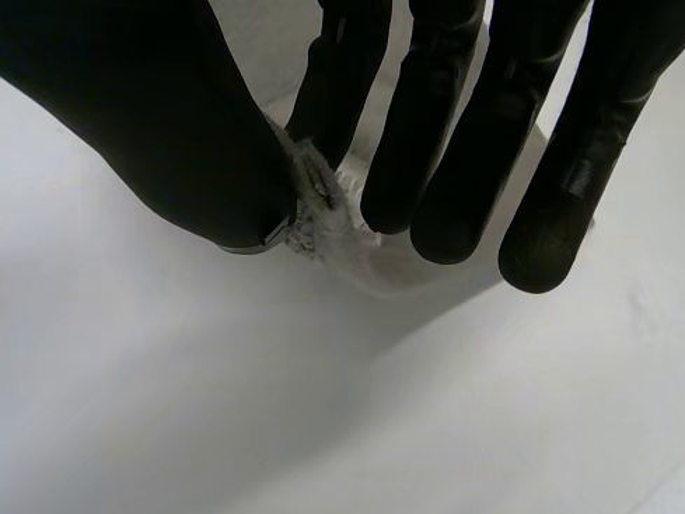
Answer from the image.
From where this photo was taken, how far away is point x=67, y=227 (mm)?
about 274 millimeters
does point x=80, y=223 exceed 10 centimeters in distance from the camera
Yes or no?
yes
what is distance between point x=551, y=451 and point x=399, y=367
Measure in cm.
about 11.3 centimeters
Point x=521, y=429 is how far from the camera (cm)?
about 32.8 centimeters
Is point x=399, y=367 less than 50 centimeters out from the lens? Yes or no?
yes
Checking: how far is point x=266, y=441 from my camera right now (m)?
about 0.270 meters
